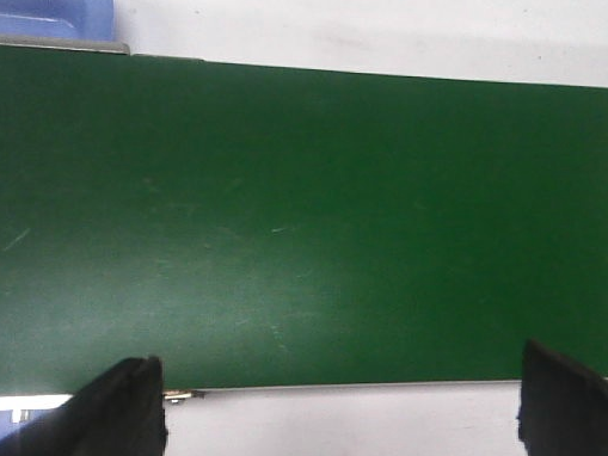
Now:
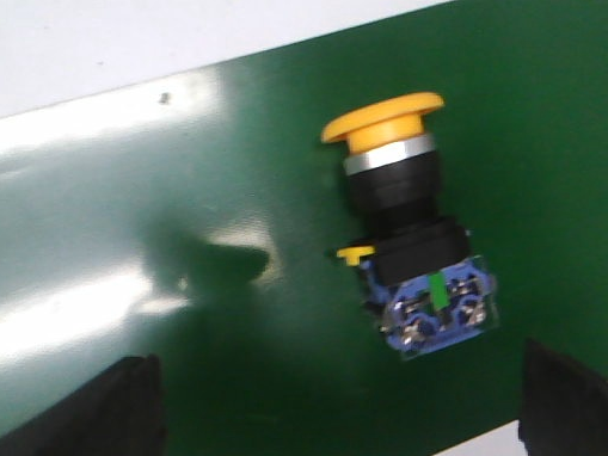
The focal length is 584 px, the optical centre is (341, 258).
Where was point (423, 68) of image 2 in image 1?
out of view
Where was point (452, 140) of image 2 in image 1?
out of view
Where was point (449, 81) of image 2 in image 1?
out of view
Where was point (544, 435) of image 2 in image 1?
on the gripper
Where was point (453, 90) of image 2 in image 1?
out of view
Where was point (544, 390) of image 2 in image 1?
on the gripper
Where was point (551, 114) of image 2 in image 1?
out of view
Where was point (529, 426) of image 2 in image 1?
on the gripper
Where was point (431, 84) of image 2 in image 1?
out of view
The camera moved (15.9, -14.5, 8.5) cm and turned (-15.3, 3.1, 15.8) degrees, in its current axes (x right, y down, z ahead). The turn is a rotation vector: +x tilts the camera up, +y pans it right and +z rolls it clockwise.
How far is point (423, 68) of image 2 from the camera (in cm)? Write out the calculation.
Same point in image 1: out of view, so can't triangulate
Depth ~ 19.3 cm
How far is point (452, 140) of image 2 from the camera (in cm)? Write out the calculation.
Same point in image 1: out of view, so can't triangulate
Depth ~ 19.5 cm
